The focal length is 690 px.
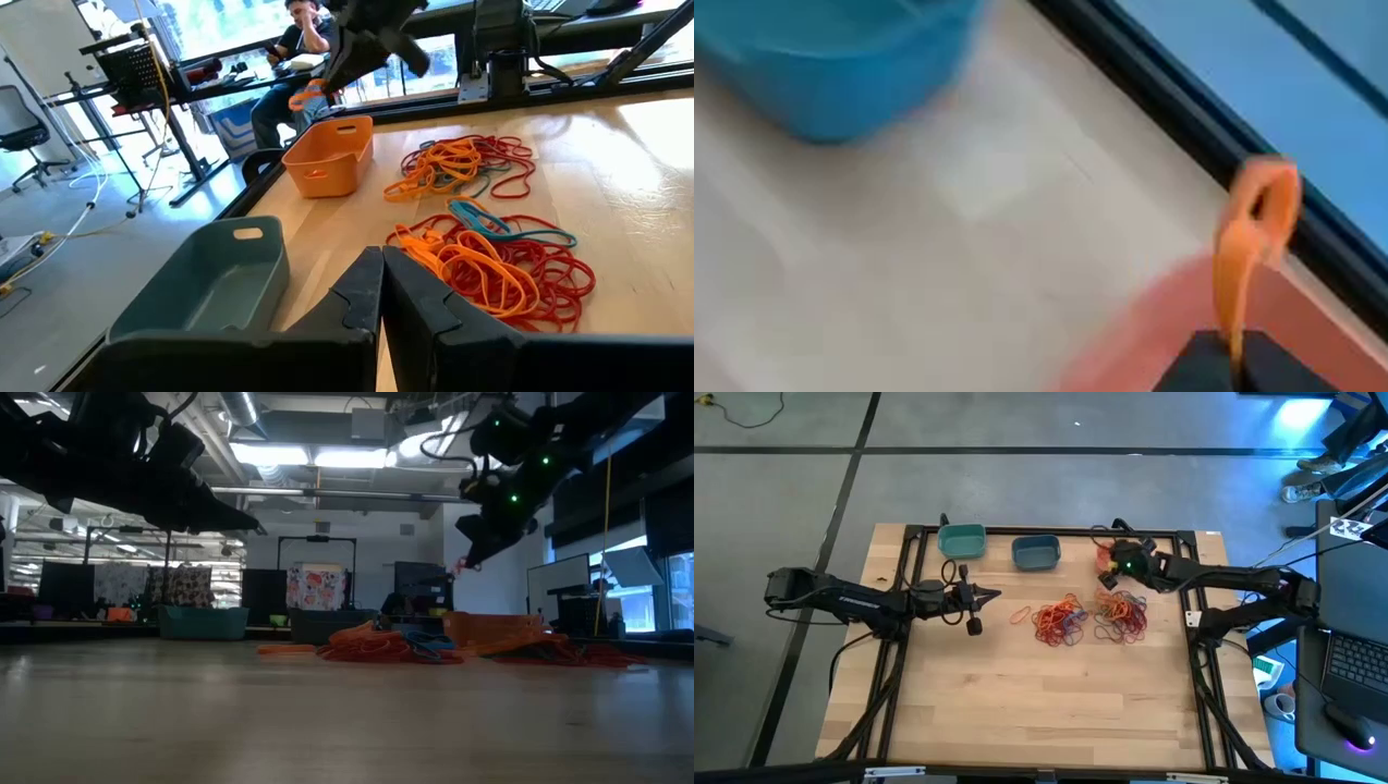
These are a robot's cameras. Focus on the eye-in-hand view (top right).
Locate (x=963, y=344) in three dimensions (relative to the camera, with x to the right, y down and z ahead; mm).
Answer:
(-26, 52, 246)

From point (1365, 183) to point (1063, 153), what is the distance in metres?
1.381

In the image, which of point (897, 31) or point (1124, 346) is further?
point (897, 31)

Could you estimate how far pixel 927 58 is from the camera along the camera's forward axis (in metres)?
0.268

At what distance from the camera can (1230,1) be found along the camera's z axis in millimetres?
1724

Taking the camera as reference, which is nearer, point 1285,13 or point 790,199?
point 790,199

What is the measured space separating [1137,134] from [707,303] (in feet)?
0.582

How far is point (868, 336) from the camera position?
243 millimetres

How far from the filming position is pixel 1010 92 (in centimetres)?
31.1

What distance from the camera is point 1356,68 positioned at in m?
1.641

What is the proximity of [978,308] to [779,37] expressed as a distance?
0.142 metres

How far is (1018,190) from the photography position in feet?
0.933

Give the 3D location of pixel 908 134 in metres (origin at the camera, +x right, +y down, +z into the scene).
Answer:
(-0.051, -0.024, 0.290)

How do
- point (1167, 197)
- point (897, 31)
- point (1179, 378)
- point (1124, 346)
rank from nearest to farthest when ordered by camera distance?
1. point (1179, 378)
2. point (1124, 346)
3. point (897, 31)
4. point (1167, 197)

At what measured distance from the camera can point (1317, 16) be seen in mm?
1719

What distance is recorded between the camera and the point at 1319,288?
0.951ft

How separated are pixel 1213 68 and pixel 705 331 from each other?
4.865ft

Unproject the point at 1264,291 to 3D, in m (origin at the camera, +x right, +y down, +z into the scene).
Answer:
(0.077, 0.032, 0.226)

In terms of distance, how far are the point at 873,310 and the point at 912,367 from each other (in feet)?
0.082

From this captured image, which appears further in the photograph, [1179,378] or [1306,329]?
[1306,329]

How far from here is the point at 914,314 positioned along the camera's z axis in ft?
0.817

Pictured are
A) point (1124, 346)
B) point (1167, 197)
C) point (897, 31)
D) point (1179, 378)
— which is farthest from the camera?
point (1167, 197)

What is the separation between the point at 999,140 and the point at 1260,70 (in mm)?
1448
